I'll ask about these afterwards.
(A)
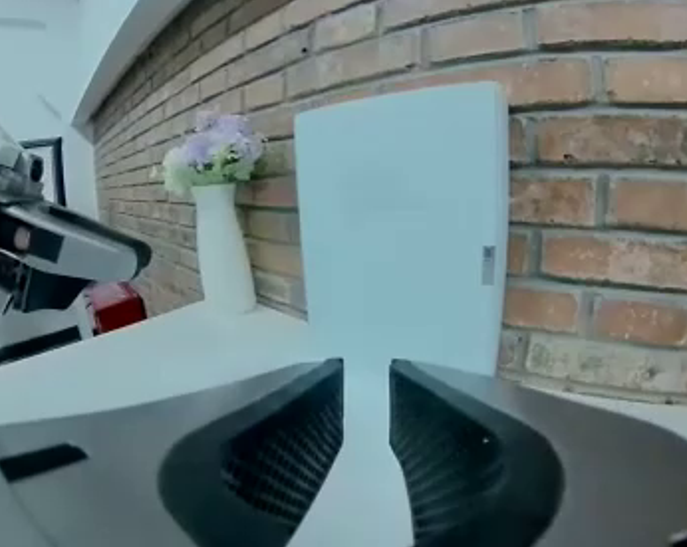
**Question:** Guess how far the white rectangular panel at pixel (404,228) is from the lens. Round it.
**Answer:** 0.30 meters

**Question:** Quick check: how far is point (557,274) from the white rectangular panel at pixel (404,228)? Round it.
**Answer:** 0.17 meters

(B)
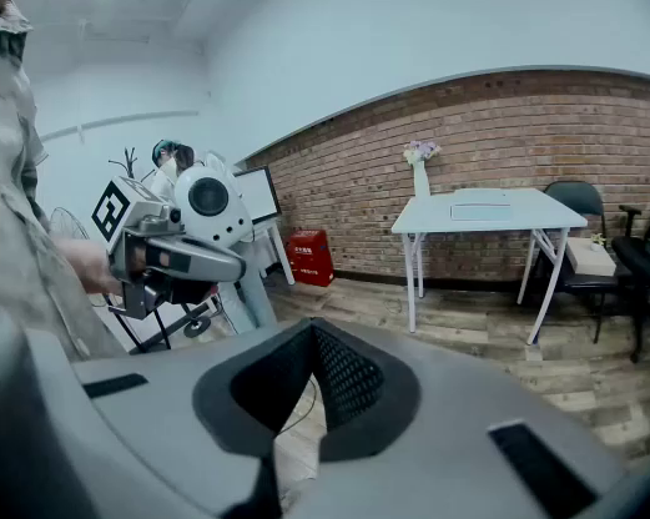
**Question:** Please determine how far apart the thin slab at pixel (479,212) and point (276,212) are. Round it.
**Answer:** 1.48 meters

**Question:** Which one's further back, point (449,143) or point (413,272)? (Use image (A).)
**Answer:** point (413,272)

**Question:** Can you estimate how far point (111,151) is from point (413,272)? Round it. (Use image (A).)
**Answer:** 1.63 meters

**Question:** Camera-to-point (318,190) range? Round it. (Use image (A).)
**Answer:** 0.35 meters

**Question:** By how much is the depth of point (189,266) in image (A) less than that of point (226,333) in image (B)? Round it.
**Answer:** 0.74 meters

